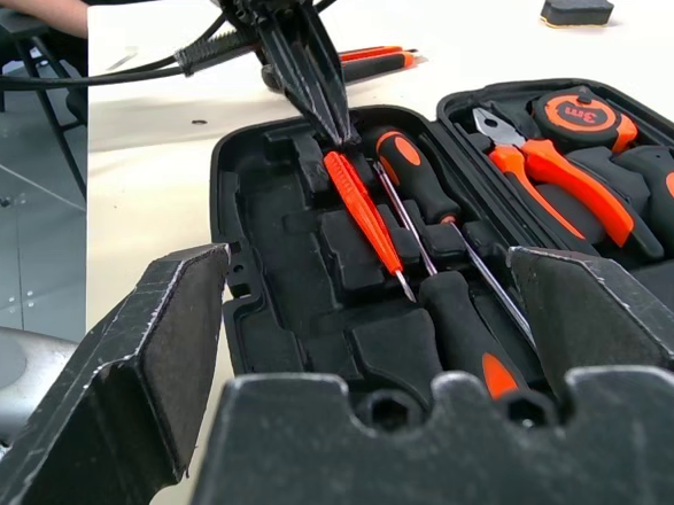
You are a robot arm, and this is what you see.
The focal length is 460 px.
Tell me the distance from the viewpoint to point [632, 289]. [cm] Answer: 6.8 cm
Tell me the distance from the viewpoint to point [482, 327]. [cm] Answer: 19.2 cm
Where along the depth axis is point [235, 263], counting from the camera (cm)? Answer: 21.6 cm
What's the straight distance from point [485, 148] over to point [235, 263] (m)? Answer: 0.170 m
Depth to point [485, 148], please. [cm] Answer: 28.0 cm
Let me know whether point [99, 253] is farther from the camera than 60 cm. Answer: no
